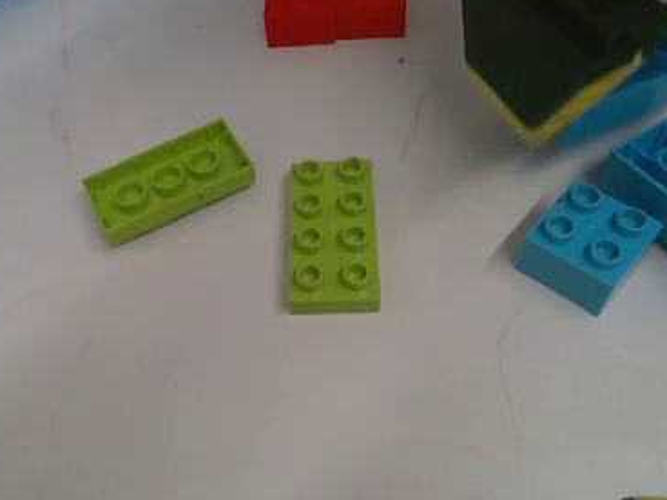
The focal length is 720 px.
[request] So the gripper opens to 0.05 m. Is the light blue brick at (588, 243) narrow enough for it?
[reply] Yes
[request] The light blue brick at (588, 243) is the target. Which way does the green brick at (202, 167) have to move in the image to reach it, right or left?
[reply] right
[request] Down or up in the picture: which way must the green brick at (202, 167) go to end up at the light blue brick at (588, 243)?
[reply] down
